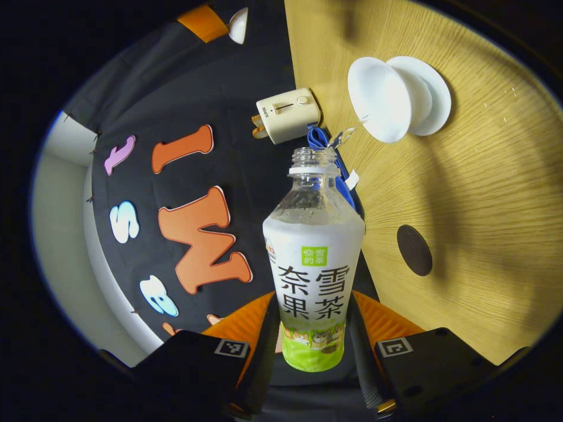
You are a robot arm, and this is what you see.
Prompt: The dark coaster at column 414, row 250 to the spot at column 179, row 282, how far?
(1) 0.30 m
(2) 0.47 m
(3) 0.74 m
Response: (3) 0.74 m

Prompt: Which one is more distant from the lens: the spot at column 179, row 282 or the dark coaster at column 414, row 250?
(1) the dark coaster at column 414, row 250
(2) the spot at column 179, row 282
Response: (2) the spot at column 179, row 282

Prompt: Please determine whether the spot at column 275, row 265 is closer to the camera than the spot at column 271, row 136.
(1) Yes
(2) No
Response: (1) Yes

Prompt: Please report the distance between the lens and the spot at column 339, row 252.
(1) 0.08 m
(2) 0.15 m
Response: (1) 0.08 m

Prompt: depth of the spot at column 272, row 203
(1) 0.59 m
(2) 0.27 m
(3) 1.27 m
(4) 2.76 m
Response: (1) 0.59 m

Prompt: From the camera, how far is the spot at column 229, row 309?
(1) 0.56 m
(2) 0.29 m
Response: (1) 0.56 m

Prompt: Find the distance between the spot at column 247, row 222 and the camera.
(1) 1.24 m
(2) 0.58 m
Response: (2) 0.58 m

